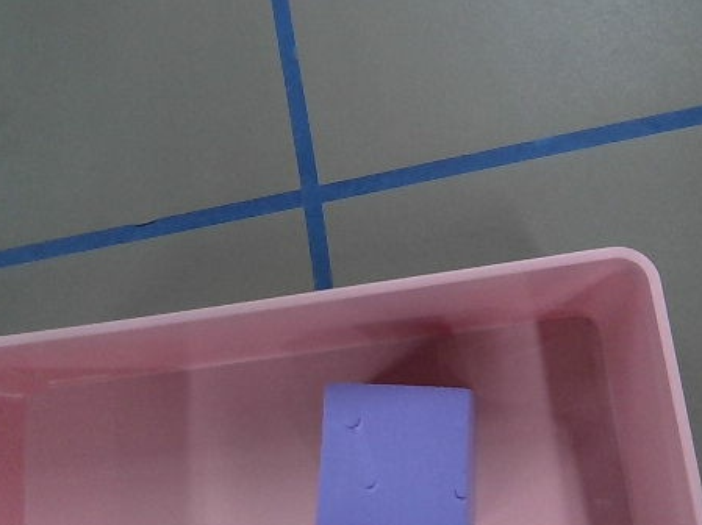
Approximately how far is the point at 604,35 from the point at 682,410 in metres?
0.223

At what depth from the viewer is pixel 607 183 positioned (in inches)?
14.23

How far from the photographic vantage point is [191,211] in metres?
0.408

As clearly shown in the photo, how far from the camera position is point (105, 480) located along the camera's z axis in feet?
1.260

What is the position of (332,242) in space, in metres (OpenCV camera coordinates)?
(-0.010, -0.011, 0.388)

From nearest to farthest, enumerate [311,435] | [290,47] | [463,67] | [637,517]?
[637,517] < [311,435] < [463,67] < [290,47]

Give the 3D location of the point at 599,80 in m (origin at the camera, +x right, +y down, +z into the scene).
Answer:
(0.132, -0.097, 0.372)

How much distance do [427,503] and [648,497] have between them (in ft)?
0.317

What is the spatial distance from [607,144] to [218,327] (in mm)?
217

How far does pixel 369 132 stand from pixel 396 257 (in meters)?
0.072

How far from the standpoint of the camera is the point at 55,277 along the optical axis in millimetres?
418

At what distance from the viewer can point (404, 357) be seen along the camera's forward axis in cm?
36.3

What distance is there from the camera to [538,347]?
13.79 inches

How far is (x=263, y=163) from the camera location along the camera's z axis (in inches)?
15.94

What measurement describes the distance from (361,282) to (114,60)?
204 millimetres

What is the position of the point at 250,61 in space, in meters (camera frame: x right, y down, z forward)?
(-0.057, -0.116, 0.419)

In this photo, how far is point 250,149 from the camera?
40.8 centimetres

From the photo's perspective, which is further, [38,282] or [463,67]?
[38,282]

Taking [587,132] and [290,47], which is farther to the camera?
[290,47]

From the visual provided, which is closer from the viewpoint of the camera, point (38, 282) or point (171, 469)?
point (171, 469)

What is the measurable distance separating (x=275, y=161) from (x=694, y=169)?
22.2 centimetres

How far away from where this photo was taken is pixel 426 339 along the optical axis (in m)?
0.363

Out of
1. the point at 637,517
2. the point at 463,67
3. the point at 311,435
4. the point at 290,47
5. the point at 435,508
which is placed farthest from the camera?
the point at 290,47
